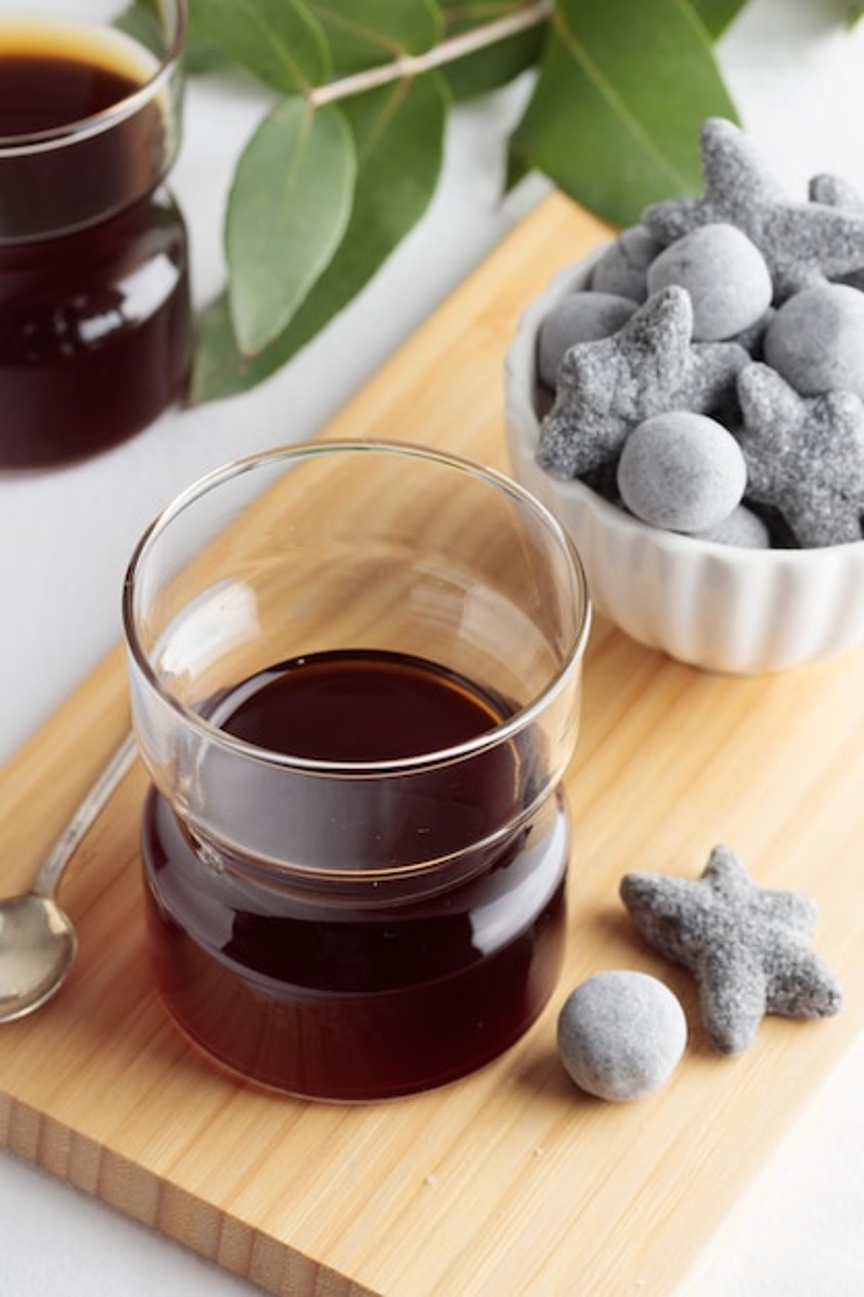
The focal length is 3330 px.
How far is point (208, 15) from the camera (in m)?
0.613
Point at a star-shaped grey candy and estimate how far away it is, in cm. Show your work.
Pixel: (736, 945)
Edge pixels: (626, 875), (827, 1016)
Size in pixels = sqrt((827 - 626)**2 + (1016 - 875)**2) = 246 px
Real size ~ 3.7 cm
Distance = focal length * real size / size in pixels = 3330 * 3.7 / 246 = 50.1 cm
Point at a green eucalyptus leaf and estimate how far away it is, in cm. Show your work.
Pixel: (365, 239)
Edge pixels: (204, 400), (444, 81)
Size in pixels = sqrt((444 - 204)**2 + (400 - 81)**2) = 399 px
Real size ~ 7.5 cm
Distance = focal length * real size / size in pixels = 3330 * 7.5 / 399 = 62.6 cm
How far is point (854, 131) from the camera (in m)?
0.677
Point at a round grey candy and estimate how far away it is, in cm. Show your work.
Pixel: (620, 1034)
Edge pixels: (574, 1080), (668, 989)
Size in pixels = sqrt((668 - 574)**2 + (1080 - 989)**2) = 131 px
Real size ~ 1.9 cm
Distance = focal length * real size / size in pixels = 3330 * 1.9 / 131 = 48.3 cm
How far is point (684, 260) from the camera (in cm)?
52.5
